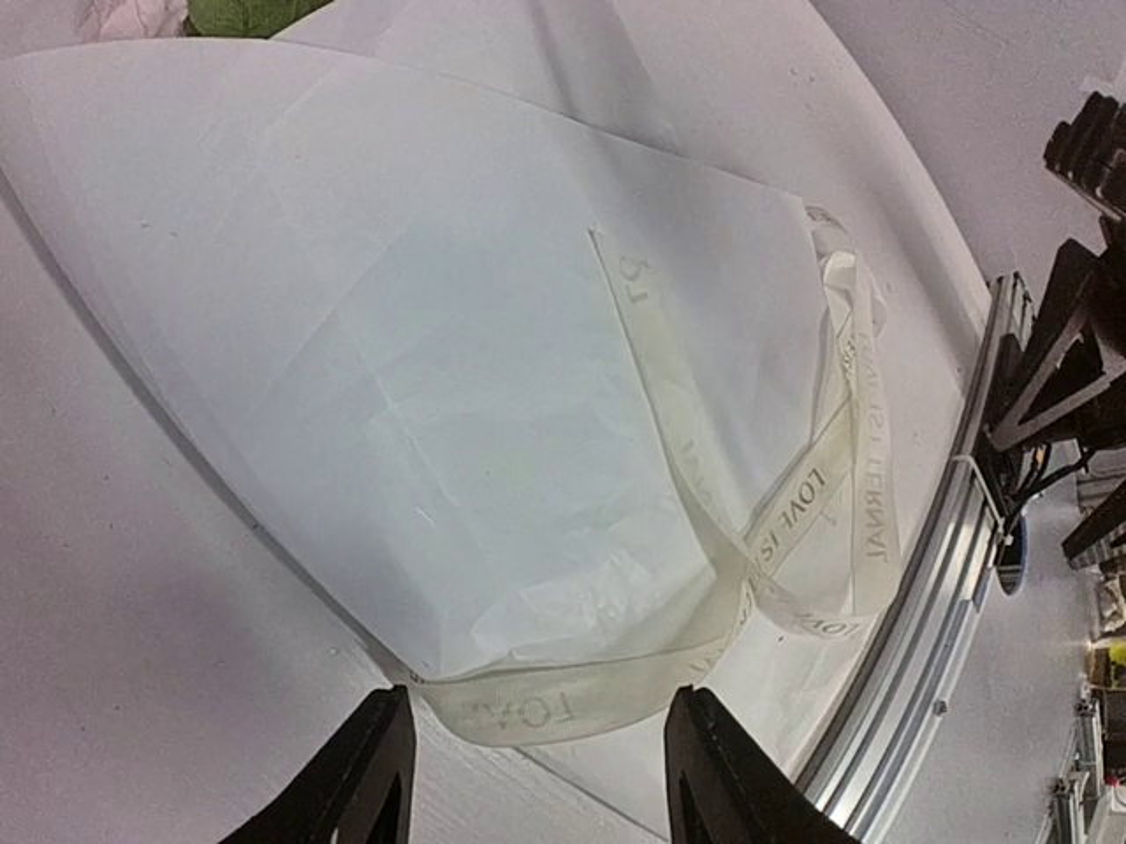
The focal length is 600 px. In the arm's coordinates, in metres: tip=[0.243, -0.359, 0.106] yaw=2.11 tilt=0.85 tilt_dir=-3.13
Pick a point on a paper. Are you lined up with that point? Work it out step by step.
Paper: at (440, 352)
Spot straight below the gripper: (423, 659)
Offset right in the picture: about -0.005 m, ignoring height (the point only appears right of the landing spot because of the viewpoint)
Offset up in the picture: about 0.079 m
Picture right, in the arm's axes = (cos(yaw), sin(yaw)) = (cos(2.11), sin(2.11)) = (-0.513, 0.858)
Picture up, in the arm's axes = (-sin(yaw), cos(yaw)) = (-0.858, -0.513)
Move = offset right * picture right + offset up * picture up = -0.005 * (-0.513, 0.858) + 0.079 * (-0.858, -0.513) = (-0.065, -0.045) m
Target = tip + move = (0.243, -0.359) + (-0.065, -0.045) = (0.178, -0.404) m
Distance to move = sqrt((-0.065)^2 + (-0.045)^2) = 0.079 m
Lined up (within 0.02 m)? 0.079 >= 0.02, so no
